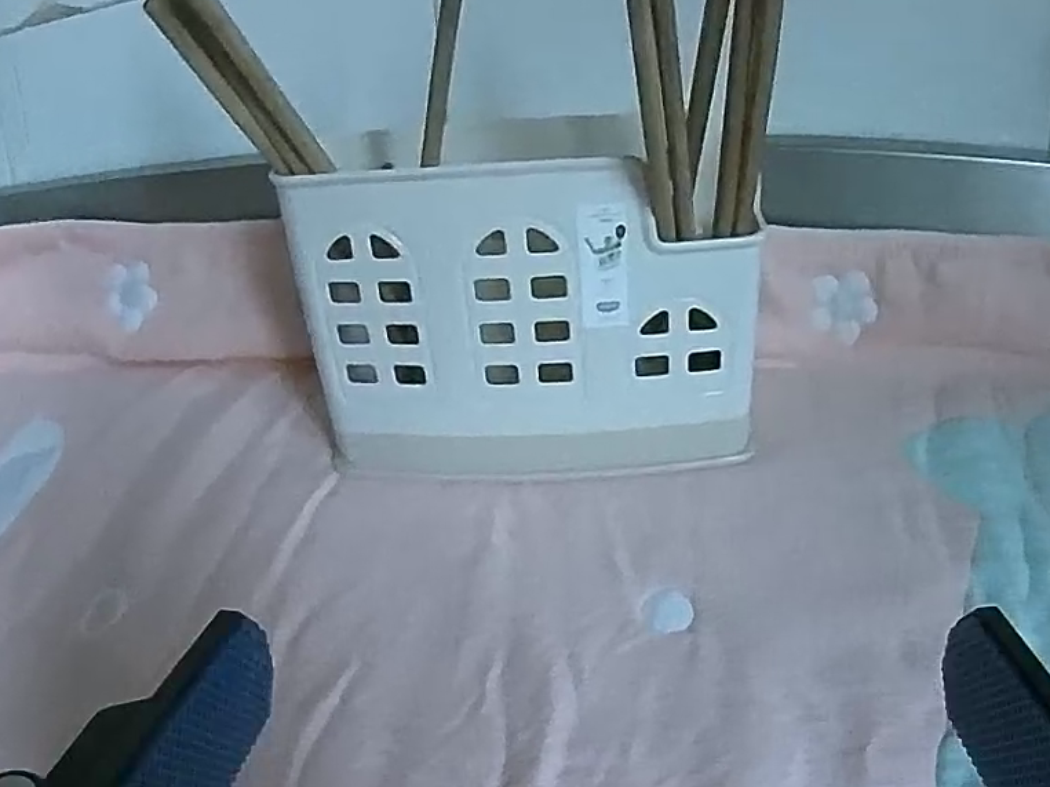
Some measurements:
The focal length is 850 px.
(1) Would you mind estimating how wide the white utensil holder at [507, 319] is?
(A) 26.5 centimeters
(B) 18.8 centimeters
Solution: B
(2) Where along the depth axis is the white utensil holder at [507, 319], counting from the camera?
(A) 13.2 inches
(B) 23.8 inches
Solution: A
